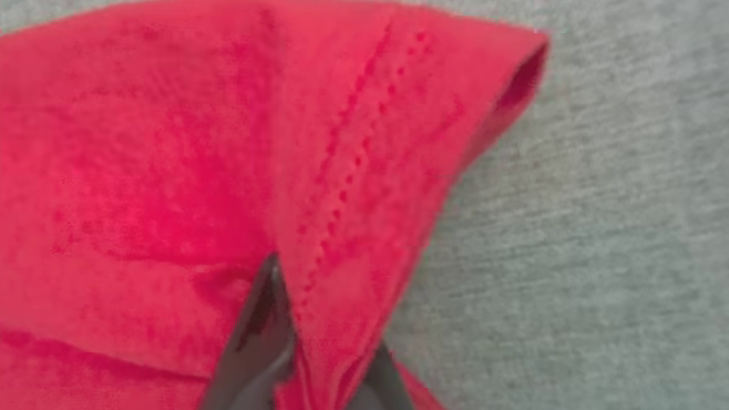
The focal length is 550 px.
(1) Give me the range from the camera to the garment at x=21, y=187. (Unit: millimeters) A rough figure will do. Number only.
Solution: 110
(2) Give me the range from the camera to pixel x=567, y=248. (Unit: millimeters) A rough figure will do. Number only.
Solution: 91
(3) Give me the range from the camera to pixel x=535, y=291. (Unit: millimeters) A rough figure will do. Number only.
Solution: 93
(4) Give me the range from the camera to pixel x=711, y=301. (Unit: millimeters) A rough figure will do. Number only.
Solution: 88
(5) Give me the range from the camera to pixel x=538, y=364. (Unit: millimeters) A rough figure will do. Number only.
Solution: 93
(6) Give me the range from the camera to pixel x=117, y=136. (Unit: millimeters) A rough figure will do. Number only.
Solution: 104
